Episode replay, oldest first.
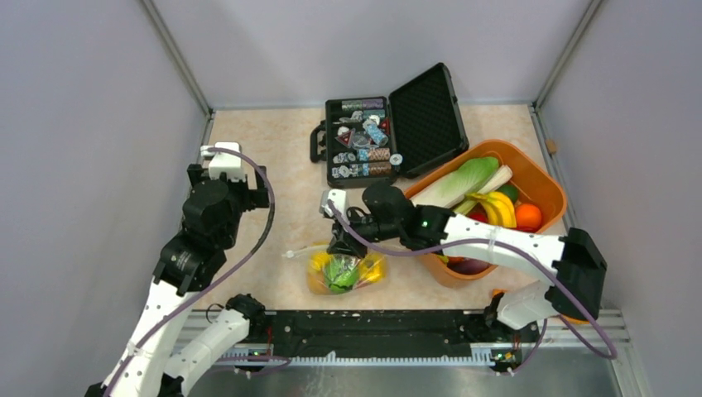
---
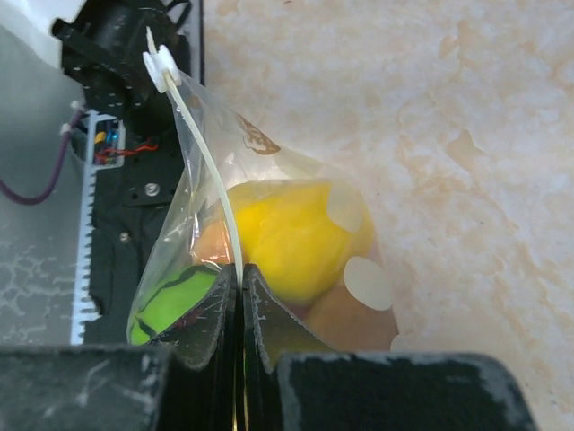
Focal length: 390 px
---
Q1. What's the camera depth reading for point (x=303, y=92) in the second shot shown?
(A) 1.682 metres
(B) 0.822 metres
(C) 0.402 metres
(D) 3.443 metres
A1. C

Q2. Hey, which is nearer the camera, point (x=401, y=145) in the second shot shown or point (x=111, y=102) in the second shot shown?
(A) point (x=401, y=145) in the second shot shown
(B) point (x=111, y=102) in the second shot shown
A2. B

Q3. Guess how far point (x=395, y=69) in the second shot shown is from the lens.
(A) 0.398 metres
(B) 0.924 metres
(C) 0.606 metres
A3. A

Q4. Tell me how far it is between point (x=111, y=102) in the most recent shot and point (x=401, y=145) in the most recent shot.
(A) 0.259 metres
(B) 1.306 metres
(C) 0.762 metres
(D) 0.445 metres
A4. A

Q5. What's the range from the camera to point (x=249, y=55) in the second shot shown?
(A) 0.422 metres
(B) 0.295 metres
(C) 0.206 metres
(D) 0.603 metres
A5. A

